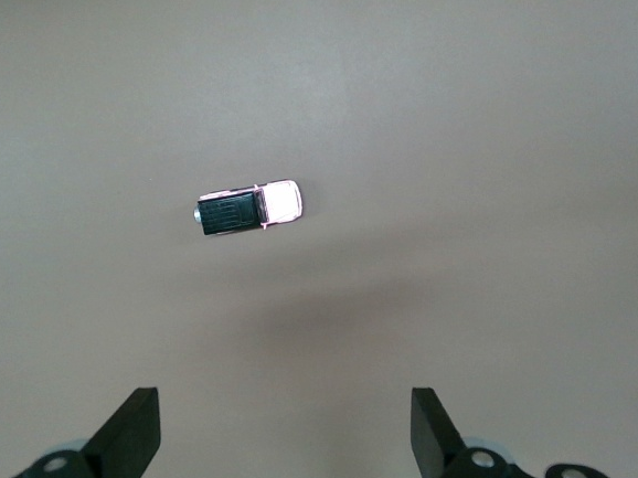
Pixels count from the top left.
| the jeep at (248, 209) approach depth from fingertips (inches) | 15 |
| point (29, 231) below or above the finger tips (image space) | above |
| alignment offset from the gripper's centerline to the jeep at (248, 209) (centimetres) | left by 7; up by 6 |
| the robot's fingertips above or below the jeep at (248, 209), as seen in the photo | below |
